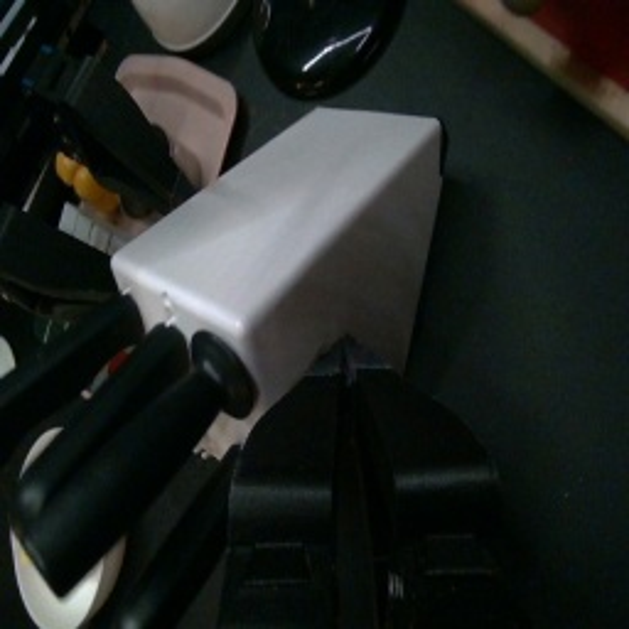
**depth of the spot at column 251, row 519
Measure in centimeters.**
7.1

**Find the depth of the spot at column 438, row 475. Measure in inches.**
2.8

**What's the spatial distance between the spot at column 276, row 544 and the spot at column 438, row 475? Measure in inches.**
1.3

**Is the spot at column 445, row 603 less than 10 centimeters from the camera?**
Yep.

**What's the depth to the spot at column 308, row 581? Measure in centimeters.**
6.8

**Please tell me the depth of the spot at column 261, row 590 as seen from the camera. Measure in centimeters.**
6.7

